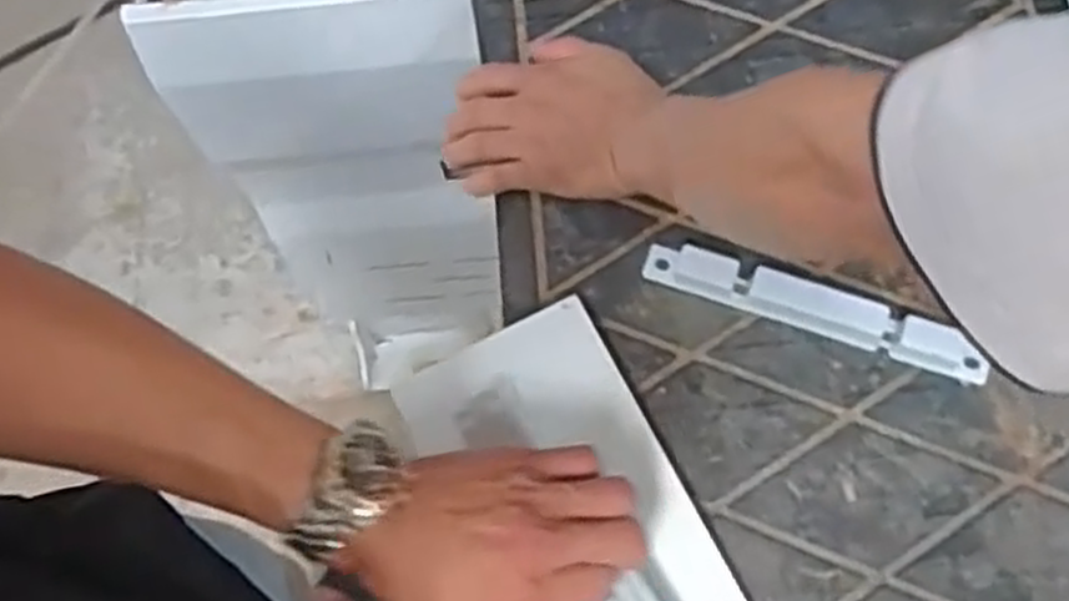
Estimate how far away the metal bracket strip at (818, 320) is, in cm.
59.7
